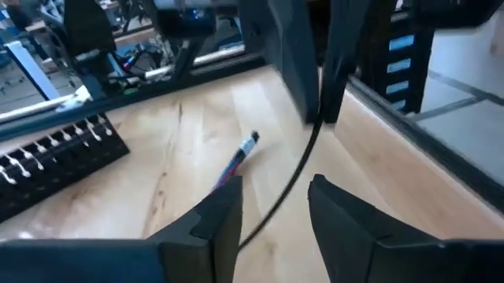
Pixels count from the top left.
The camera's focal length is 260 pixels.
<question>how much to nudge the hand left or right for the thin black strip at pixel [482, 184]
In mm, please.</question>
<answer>The lateral move that lines the hand up with the thin black strip at pixel [482, 184] is 142mm right.</answer>
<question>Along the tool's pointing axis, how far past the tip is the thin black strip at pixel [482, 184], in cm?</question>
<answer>The gripper's remaining advance to be level with the thin black strip at pixel [482, 184] is 5.3cm.</answer>
